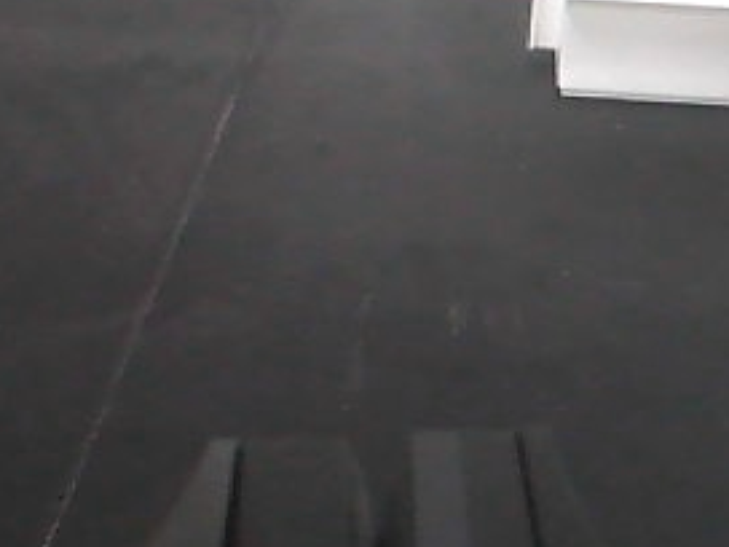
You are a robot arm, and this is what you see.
the point at column 129, row 524 distance from lens (centimeters): 34.5
the point at column 419, row 97 vs the point at column 534, row 355 farther: point at column 419, row 97
the point at column 448, row 339 depth value (centimeters): 41.4
estimated depth of the point at column 73, row 226 (centimeters): 46.5
real distance the point at column 218, row 197 to the point at column 534, row 355 (centimeters): 14.0
lens-to-point at column 218, row 197 distance (centimeters): 48.3
